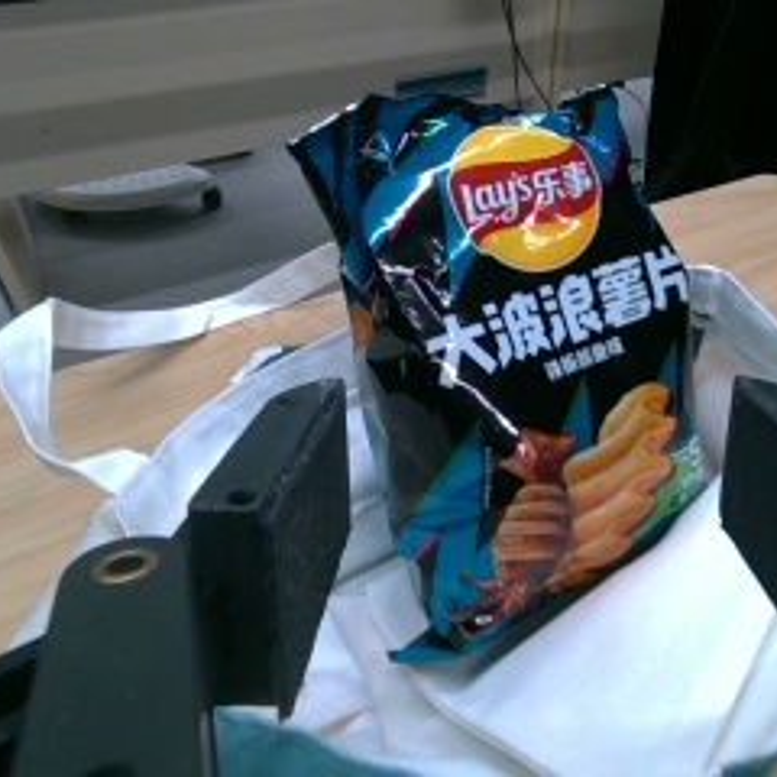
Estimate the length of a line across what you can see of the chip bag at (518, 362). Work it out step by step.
Actual size ≈ 18.6 cm
Edges: (466, 103), (567, 601)
Apparent size = √((567 − 466)² + (601 − 103)²) = 508 px
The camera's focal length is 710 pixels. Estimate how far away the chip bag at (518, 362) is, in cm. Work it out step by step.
Distance = focal length × actual size ÷ apparent size = 710 × 18.6 ÷ 508 = 26.0 cm
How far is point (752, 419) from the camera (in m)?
0.09
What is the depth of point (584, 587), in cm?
26.3
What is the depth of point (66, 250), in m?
1.67
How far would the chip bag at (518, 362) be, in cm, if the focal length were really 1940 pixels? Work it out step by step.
Distance = focal length × actual size ÷ apparent size = 1940 × 18.6 ÷ 508 = 71.0 cm
